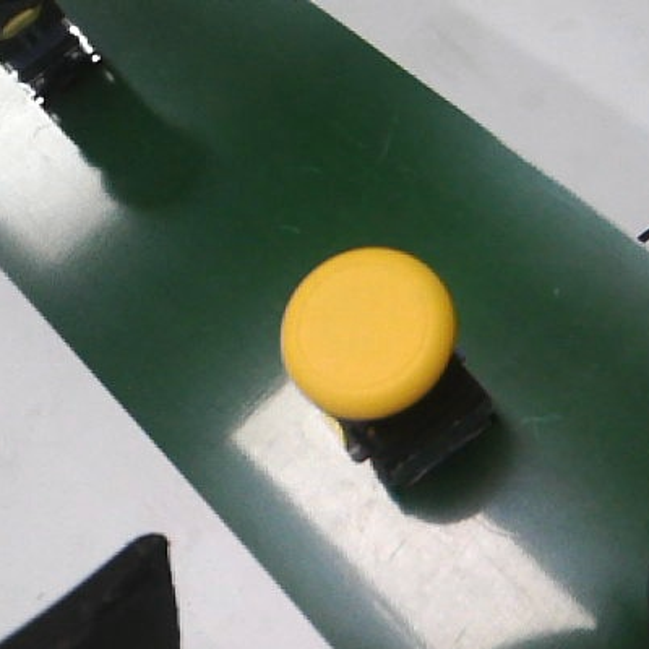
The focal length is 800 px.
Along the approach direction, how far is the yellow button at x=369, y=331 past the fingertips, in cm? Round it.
7 cm.
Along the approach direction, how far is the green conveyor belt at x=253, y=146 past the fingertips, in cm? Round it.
19 cm.
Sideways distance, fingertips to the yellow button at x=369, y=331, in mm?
12 mm left.
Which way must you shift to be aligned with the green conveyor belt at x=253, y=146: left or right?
Left.
